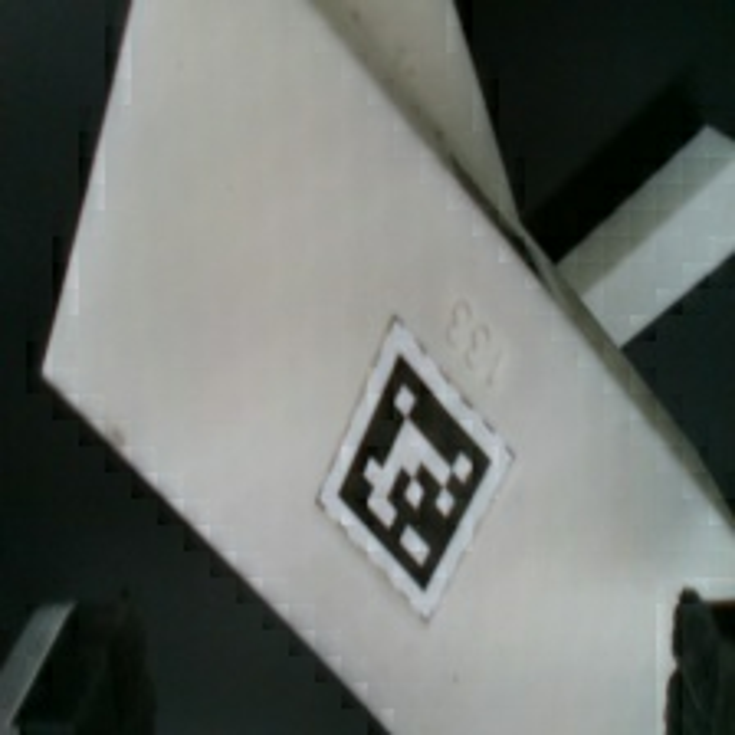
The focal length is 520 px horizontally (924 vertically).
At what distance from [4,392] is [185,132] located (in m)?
0.265

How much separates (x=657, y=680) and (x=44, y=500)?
1.030 ft

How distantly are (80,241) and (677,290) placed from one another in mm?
221

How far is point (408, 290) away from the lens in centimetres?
8.5

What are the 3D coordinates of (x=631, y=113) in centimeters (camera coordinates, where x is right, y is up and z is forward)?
(11.6, 6.3, 23.3)

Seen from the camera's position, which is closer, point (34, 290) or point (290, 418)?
point (290, 418)

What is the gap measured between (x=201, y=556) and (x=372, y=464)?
0.768 feet

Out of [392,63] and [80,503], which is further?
[80,503]

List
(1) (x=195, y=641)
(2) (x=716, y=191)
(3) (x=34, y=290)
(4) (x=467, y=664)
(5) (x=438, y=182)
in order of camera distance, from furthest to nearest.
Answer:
(1) (x=195, y=641)
(3) (x=34, y=290)
(2) (x=716, y=191)
(4) (x=467, y=664)
(5) (x=438, y=182)

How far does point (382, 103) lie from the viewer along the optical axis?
0.079m

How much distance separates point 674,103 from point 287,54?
21.6 cm

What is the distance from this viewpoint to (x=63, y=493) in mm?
296

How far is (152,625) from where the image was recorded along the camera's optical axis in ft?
1.029

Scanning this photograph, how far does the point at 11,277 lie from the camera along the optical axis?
0.877 ft

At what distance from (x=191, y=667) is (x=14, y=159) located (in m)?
0.186

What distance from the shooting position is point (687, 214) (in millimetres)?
213

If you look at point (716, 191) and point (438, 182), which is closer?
point (438, 182)

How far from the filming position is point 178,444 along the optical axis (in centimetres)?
9.5

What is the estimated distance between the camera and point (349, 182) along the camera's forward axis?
0.268 ft

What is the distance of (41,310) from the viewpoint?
0.270 metres

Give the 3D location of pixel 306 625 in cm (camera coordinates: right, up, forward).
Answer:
(-1.3, -2.9, 10.2)

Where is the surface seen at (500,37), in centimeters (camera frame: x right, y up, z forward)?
(5.6, 8.0, 23.0)

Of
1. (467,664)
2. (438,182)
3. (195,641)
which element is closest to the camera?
(438,182)
